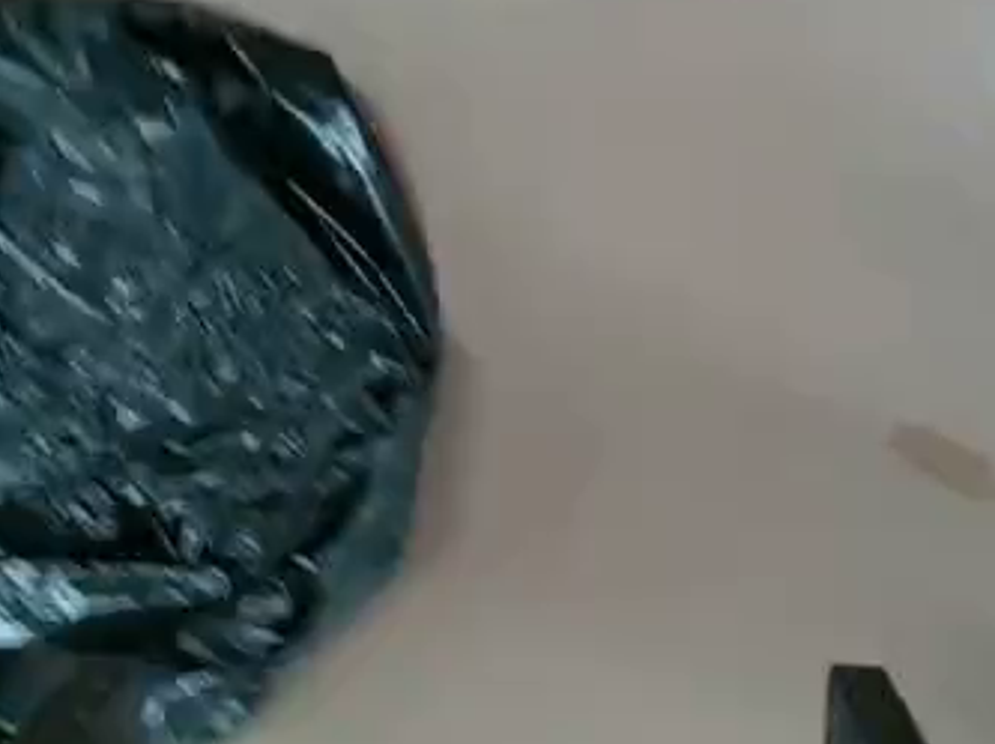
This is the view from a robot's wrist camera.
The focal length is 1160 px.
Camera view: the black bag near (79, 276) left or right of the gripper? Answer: left
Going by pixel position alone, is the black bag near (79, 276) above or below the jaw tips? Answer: above
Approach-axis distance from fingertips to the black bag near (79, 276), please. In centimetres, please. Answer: 38.7
